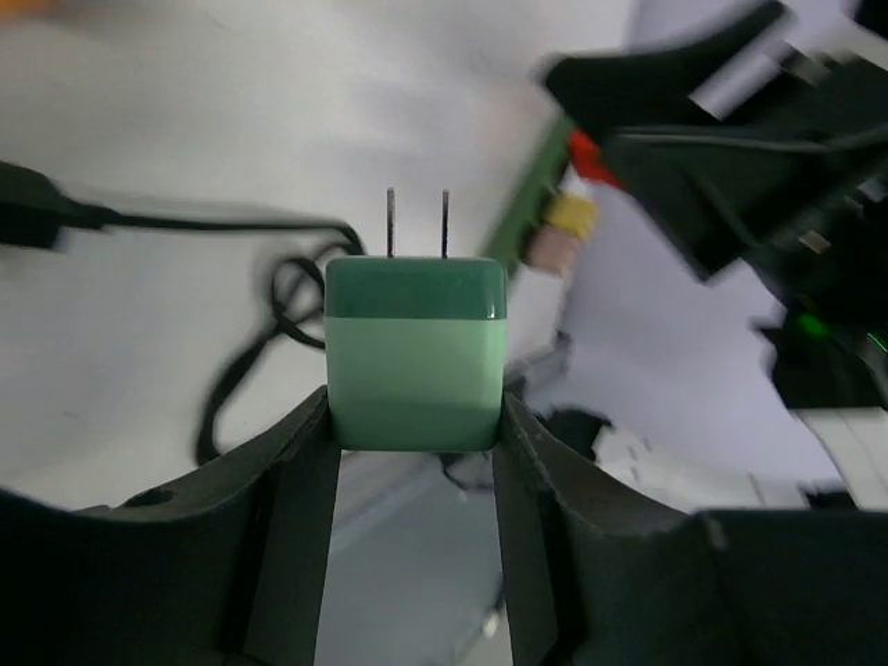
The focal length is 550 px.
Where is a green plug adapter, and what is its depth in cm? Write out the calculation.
Pixel: (414, 326)
Endpoints: (415, 258), (415, 450)
Apparent size = 450 - 258 = 192 px
Actual size ~ 4.5 cm
Distance from the camera = focal length * actual size / apparent size = 550 * 4.5 / 192 = 12.9 cm
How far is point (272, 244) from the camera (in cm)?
31.7
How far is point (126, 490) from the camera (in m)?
0.286
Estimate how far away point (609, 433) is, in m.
0.590
